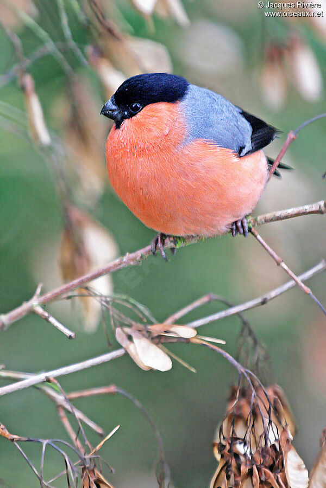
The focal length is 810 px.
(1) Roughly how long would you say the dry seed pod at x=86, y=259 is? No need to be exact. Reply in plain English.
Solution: around 53 millimeters
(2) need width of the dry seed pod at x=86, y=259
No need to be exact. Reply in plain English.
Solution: Best guess: 25 millimeters.
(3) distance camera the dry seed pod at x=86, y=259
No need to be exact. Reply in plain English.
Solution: It's about 350 millimeters away.
